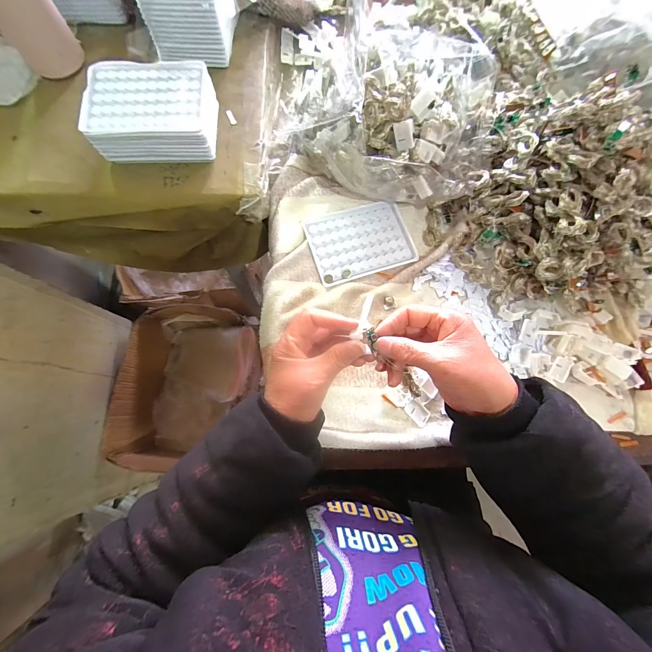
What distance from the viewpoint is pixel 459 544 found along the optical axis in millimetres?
234

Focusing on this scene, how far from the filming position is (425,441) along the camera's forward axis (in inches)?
12.37

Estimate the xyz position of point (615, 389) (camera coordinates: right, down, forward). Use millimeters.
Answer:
(333, 73, 342)

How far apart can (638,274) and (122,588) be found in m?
0.62

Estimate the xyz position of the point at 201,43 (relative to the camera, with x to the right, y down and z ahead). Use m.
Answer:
(-0.162, -0.367, 0.387)

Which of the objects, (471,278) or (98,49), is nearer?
(471,278)

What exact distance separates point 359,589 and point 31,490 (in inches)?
25.62

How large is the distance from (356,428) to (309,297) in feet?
0.52

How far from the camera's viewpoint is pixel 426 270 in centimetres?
37.3

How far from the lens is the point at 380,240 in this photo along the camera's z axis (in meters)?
0.39

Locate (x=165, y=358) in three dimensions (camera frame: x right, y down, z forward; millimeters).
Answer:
(-503, 101, 933)

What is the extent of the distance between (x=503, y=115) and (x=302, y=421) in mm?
442

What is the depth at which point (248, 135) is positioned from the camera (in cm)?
38.1

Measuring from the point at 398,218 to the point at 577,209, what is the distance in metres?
0.18

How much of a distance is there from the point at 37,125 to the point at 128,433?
683 millimetres

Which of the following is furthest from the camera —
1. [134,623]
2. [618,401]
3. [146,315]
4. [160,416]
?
[160,416]

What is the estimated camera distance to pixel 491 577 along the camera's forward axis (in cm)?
20.4

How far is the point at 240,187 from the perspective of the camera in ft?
1.17

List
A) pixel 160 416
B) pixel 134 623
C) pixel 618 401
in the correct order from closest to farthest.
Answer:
pixel 134 623 < pixel 618 401 < pixel 160 416

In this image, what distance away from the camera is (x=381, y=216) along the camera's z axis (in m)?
0.39

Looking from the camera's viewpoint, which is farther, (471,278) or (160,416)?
(160,416)

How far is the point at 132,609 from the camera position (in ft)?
0.68

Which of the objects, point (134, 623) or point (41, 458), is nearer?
point (134, 623)
